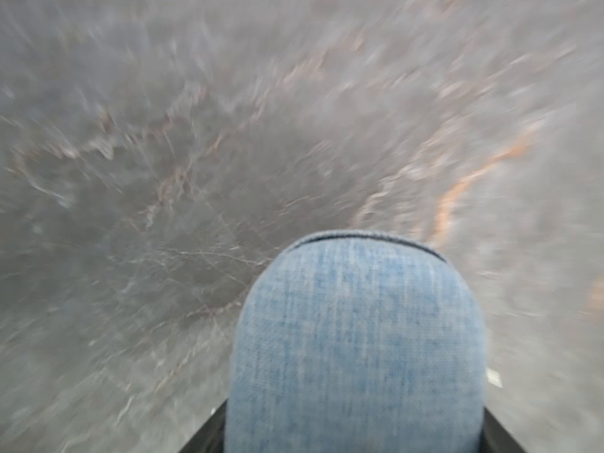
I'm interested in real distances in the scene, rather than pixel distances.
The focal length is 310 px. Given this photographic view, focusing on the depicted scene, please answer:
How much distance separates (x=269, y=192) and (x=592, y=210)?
0.636 feet

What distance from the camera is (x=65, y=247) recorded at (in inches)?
5.80

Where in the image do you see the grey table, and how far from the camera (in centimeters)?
(151, 140), 15.2 centimeters

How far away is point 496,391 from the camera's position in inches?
6.12

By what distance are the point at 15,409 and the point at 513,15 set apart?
0.304 meters

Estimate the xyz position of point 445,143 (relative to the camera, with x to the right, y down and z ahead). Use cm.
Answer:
(7.9, -4.3, 16.1)

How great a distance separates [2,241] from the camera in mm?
146

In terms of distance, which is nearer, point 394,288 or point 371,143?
point 394,288

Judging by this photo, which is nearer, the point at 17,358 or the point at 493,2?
the point at 17,358

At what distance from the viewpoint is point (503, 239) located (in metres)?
0.160

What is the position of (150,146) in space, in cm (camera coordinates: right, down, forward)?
(-6.6, -3.3, 15.2)

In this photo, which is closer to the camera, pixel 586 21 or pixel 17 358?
pixel 17 358

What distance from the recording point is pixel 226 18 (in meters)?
0.157

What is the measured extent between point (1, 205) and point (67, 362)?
0.215 ft

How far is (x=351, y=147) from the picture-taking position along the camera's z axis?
158 mm

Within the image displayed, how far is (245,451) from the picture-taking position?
0.070m

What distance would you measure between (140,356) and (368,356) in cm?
11.8

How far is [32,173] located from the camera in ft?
0.487
